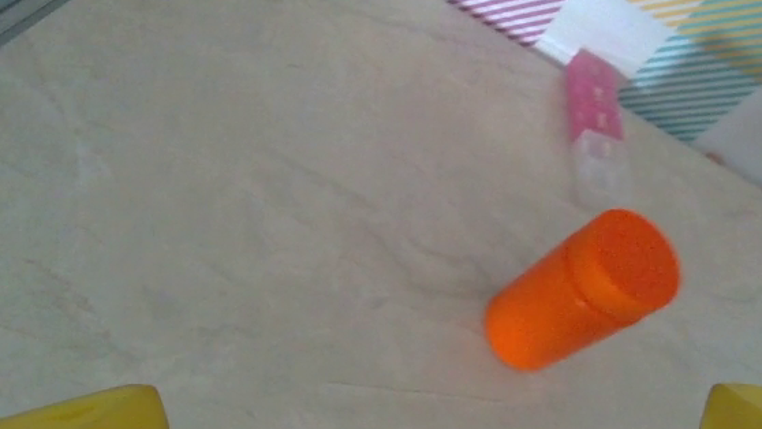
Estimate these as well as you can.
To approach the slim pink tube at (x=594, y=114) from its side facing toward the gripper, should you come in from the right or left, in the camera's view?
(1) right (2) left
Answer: 2
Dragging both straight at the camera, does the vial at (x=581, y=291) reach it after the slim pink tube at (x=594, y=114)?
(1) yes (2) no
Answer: 2
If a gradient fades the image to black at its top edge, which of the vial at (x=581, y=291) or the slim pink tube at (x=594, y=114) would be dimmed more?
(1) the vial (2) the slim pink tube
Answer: 2
